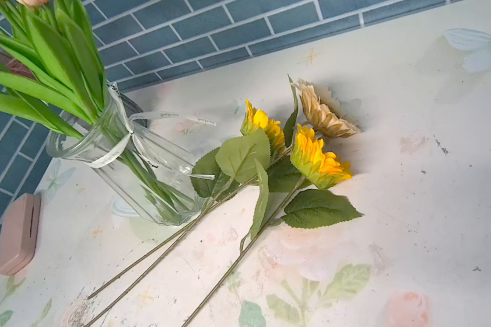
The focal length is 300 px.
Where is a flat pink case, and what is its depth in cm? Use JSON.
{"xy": [19, 235], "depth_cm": 56.9}
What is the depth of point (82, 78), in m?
0.283
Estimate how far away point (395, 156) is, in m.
0.353
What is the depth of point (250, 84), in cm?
53.0
